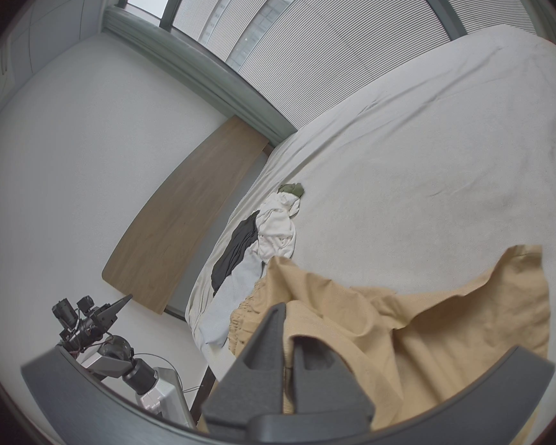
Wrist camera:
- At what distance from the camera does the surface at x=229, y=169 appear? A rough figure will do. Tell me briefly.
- Depth: 45 inches.
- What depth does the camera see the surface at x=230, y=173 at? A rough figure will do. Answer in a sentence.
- It's roughly 45 inches from the lens.
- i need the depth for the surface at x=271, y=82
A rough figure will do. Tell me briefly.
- Somewhere near 42 inches.
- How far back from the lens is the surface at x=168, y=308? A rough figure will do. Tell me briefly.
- 31 inches, roughly.
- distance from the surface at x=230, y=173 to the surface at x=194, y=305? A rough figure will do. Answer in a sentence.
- The distance is about 34 inches.
